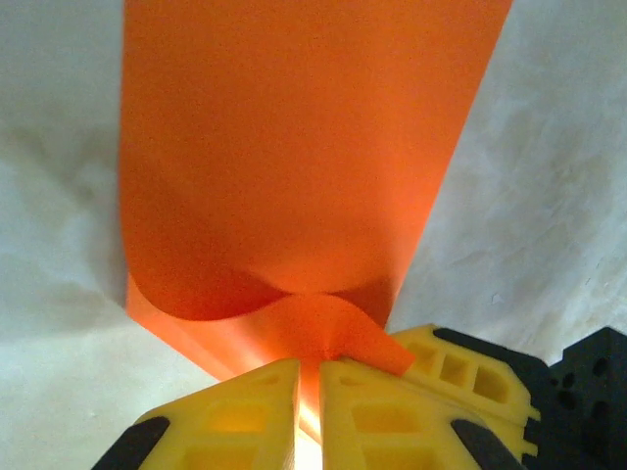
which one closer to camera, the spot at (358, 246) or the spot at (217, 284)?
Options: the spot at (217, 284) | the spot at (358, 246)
the spot at (217, 284)
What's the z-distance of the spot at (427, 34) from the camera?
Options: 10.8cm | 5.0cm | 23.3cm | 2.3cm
10.8cm
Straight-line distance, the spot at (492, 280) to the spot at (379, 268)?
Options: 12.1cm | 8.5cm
8.5cm
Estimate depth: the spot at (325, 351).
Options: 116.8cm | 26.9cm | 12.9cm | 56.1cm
12.9cm
